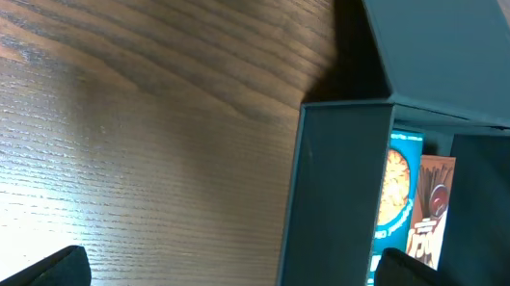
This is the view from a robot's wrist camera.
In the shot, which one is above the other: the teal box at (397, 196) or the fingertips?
the teal box at (397, 196)
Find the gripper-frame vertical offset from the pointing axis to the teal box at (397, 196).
down 63 mm
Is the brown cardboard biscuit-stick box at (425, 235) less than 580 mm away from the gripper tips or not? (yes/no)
yes
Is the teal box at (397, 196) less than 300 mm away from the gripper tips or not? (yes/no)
yes
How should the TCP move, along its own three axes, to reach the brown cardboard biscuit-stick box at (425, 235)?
right 177 mm / down 119 mm / forward 149 mm
